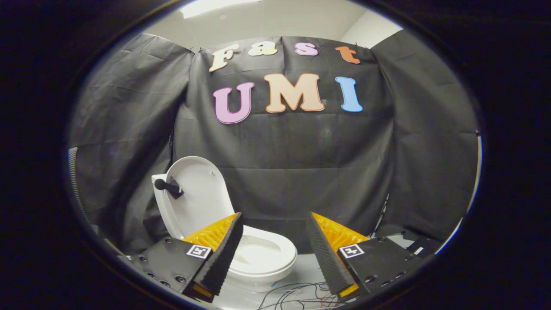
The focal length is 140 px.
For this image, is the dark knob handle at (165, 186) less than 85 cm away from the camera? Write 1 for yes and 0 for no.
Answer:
1
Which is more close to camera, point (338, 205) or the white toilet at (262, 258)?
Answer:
The white toilet at (262, 258), by the look of it.
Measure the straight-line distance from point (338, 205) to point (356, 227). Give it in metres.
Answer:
The distance is about 0.264 m.
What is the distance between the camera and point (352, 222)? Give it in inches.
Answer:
That's 28.6 in.
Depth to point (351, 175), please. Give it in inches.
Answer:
Around 28.4 in.
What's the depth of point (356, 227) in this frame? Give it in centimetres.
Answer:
About 72.8 cm.
